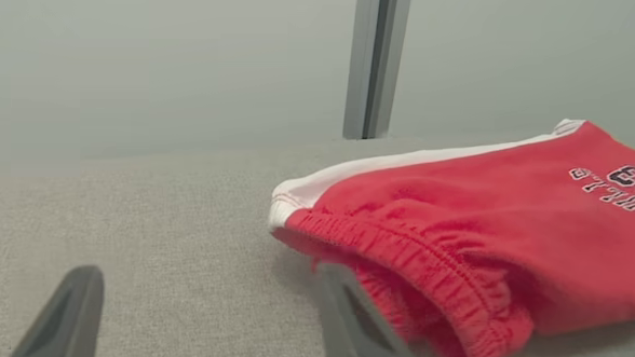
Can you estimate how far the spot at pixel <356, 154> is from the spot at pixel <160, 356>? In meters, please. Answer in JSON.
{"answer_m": 0.262}

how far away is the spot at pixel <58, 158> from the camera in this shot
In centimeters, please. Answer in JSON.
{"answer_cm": 73.1}

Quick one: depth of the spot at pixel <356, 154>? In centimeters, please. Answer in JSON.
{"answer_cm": 44.3}

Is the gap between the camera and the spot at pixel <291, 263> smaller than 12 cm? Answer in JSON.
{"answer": false}

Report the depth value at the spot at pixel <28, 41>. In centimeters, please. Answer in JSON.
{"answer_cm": 65.8}

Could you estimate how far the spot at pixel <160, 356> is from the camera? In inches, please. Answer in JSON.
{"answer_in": 8.7}

